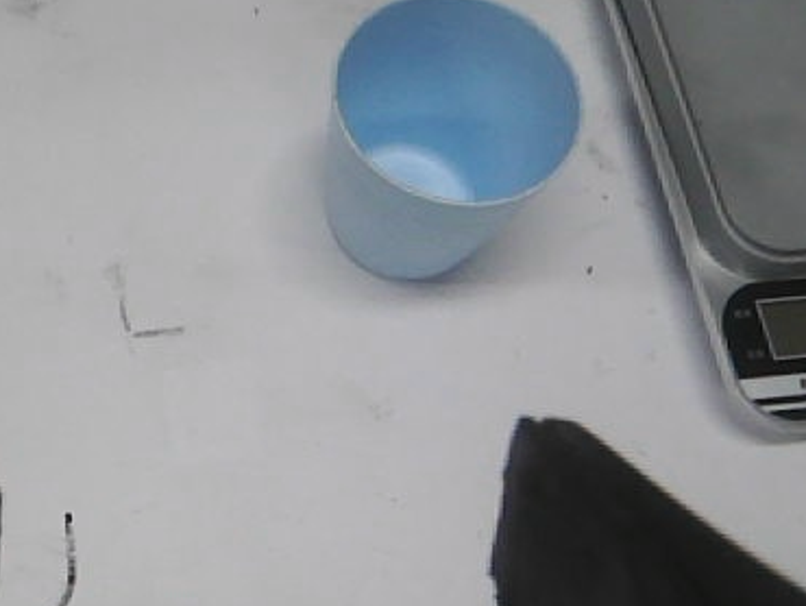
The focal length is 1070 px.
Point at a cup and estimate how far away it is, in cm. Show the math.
Pixel: (454, 114)
Opposite edges: (331, 226), (533, 24)
Apparent size = sqrt((533 - 331)^2 + (226 - 24)^2) = 286 px
Physical size ≈ 9.4 cm
Distance = focal length * physical size / apparent size = 1070 * 9.4 / 286 = 35.2 cm
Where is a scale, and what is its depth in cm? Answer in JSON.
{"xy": [794, 44], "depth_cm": 38.8}
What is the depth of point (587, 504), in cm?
9.7
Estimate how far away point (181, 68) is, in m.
0.409
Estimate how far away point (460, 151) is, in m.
0.390
